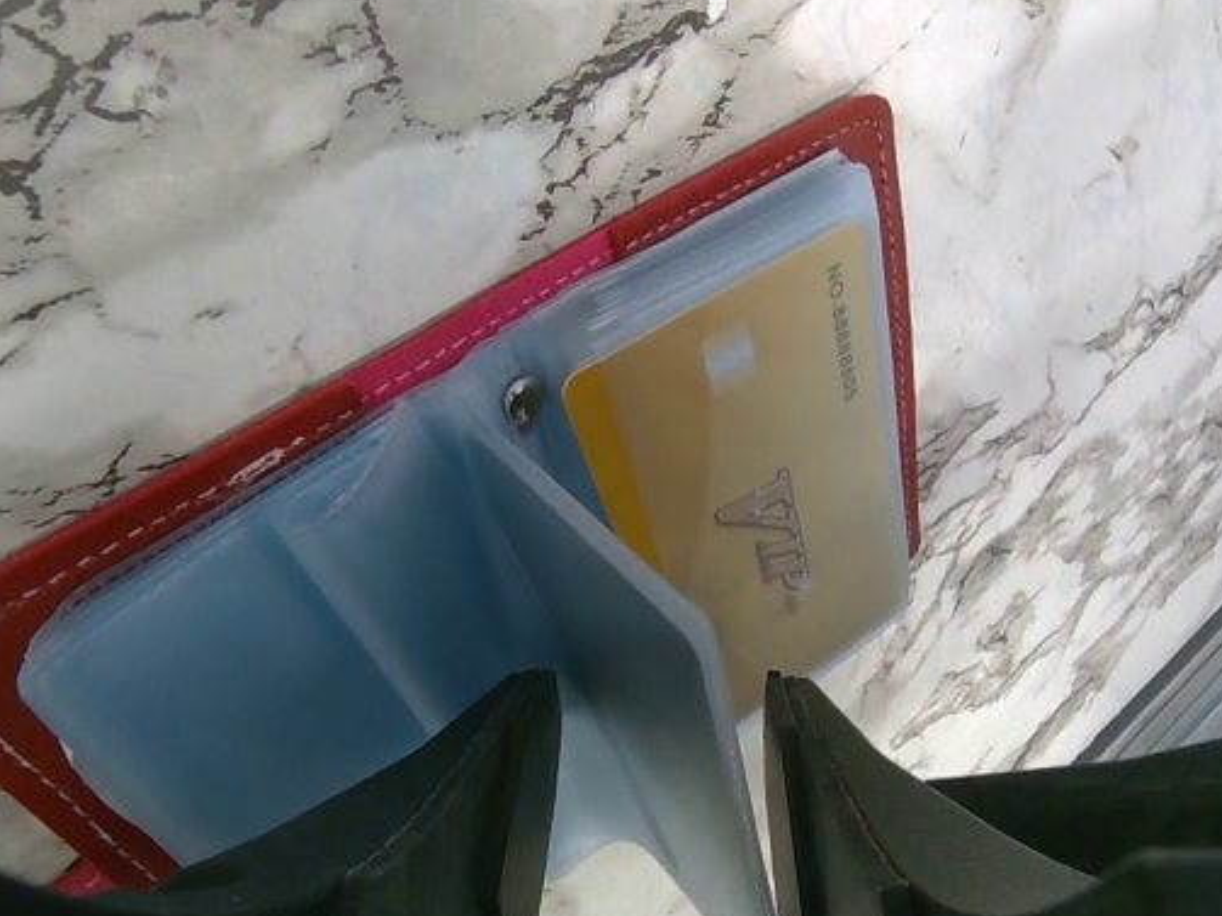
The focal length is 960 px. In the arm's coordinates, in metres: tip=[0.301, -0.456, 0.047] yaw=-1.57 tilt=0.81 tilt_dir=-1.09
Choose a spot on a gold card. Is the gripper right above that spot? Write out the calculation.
Gold card: pixel (734, 431)
Spot straight below the gripper: (560, 628)
Gap right in the image ≈ 0.022 m
Gap up in the image ≈ 0.036 m
Image right, in the arm's axes = (cos(yaw), sin(yaw)) = (cos(-1.57), sin(-1.57)) = (0.001, -1.000)
Image up, in the arm's axes = (-sin(yaw), cos(yaw)) = (1.000, 0.001)
Move = gap right × image right + gap up × image up = 0.022 × (0.001, -1.000) + 0.036 × (1.000, 0.001) = (0.036, -0.022) m
Target = tip + move = (0.301, -0.456) + (0.036, -0.022) = (0.337, -0.478) m
Length of the move = √(0.036² + (-0.022)²) = 0.042 m
Lined up (within 0.02 m)? 0.042 ≥ 0.02, so no
